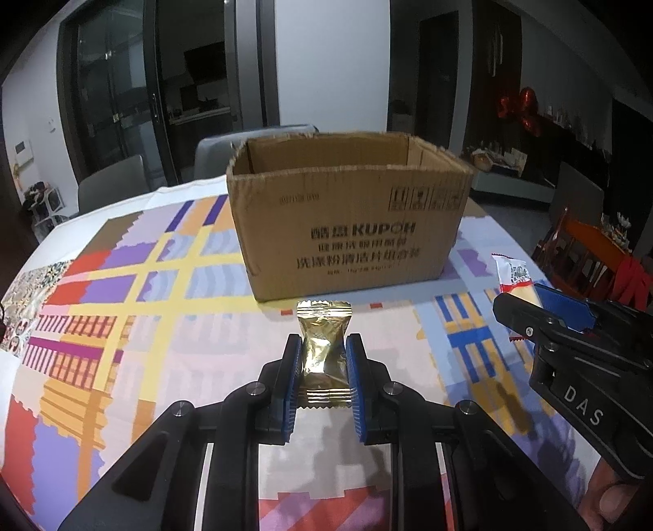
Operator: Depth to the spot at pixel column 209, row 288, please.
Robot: 0.299m
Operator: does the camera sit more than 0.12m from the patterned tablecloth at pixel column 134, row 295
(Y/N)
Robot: Y
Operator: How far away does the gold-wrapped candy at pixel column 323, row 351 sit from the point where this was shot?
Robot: 0.116m
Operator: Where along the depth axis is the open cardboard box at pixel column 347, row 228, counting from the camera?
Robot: 0.224m
